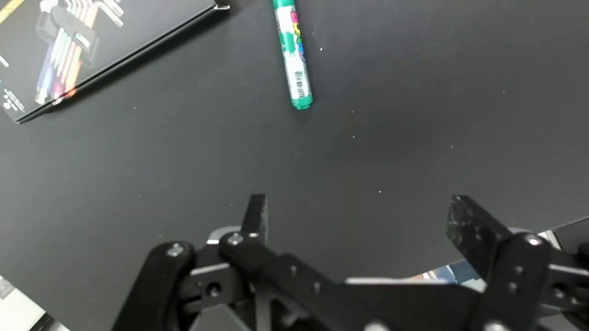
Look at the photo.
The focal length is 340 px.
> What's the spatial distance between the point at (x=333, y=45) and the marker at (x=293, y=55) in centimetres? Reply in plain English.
The marker at (x=293, y=55) lies at a distance from the point at (x=333, y=45) of about 3.9 cm.
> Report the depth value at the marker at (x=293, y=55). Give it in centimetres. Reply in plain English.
From where the picture was taken, the marker at (x=293, y=55) is about 28.9 cm away.
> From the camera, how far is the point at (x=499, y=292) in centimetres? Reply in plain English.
The point at (x=499, y=292) is at a depth of 8.2 cm.
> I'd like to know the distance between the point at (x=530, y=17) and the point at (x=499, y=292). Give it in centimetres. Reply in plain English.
Straight-line distance, the point at (x=530, y=17) to the point at (x=499, y=292): 28.0 cm.
